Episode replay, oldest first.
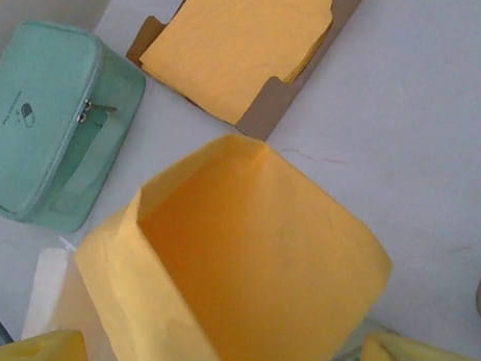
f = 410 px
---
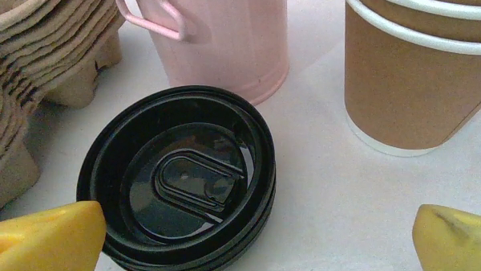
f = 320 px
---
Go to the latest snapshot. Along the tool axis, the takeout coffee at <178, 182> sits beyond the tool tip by 2.0 inches.
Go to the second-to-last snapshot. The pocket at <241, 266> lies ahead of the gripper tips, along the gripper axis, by 1.1 inches.
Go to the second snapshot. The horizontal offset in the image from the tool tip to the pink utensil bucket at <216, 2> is 0.8 inches left.
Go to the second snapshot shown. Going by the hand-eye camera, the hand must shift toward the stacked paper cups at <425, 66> up.
